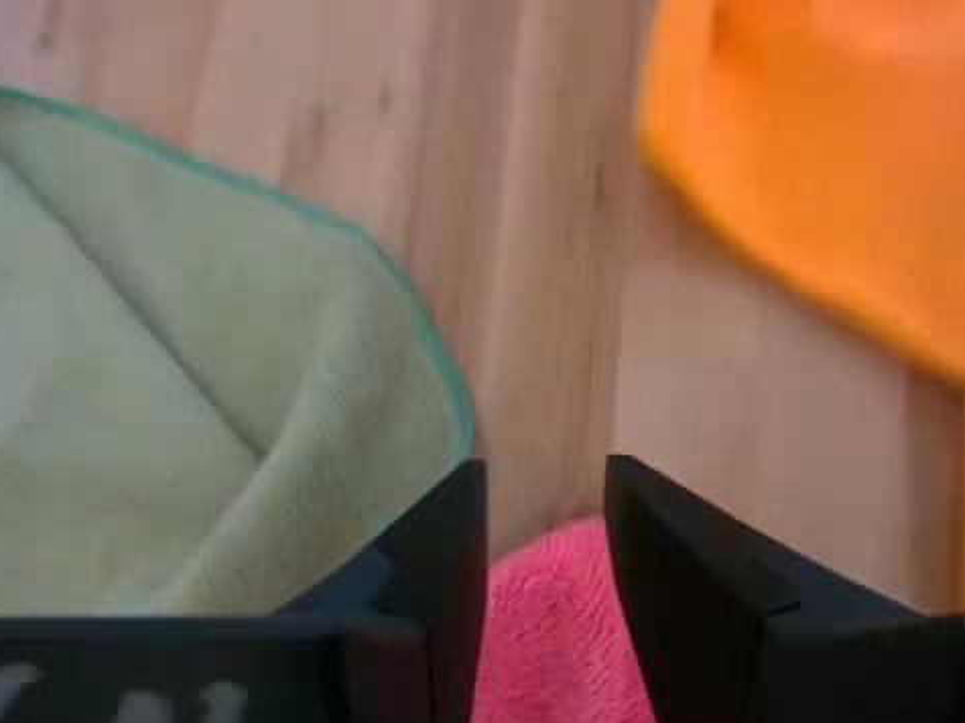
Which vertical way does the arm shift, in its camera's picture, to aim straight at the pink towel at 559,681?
Down.

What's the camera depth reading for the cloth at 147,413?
~23.5cm.

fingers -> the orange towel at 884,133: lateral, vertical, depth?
Right 11.5cm, then up 5.6cm, then forward 11.9cm.

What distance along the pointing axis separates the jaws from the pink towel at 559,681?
~4.9cm.

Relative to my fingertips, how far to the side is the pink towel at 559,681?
Right 1.2cm.

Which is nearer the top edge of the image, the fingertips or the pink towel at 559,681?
The fingertips.

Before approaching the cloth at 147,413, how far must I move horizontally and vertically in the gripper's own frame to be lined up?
Left 13.0cm, then down 3.8cm.

